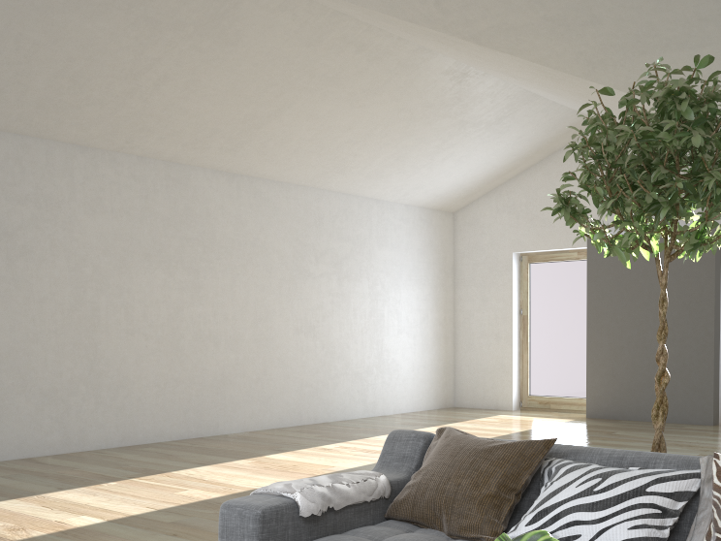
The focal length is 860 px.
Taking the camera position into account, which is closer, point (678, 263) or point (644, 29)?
point (644, 29)

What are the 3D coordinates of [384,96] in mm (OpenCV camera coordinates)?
(247, -1708, 8817)

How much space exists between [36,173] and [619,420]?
269 inches

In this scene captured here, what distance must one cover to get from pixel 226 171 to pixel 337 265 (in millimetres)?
1893

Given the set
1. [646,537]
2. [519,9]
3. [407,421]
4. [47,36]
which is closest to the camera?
[646,537]

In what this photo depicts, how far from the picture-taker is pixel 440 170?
1085cm

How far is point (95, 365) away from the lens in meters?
8.12

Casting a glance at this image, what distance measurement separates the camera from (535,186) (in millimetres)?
11481

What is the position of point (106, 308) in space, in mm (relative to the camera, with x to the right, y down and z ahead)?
(-2356, 371, 8248)

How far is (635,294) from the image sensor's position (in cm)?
1008

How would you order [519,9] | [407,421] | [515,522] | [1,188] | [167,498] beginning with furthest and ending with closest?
1. [407,421]
2. [1,188]
3. [519,9]
4. [167,498]
5. [515,522]

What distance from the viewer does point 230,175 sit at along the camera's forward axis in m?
9.43

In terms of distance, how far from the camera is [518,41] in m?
6.30

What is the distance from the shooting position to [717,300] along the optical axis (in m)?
9.49

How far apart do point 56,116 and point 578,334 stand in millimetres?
6740

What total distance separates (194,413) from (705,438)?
17.0 feet

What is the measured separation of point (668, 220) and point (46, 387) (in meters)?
6.26

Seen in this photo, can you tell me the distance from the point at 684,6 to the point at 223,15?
11.3 ft

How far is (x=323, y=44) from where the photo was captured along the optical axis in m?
7.73

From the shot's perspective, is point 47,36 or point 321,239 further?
point 321,239

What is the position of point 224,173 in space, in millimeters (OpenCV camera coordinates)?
(-1416, -1002, 9380)

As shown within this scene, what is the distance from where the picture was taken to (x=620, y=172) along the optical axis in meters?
3.10

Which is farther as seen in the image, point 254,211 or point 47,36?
point 254,211
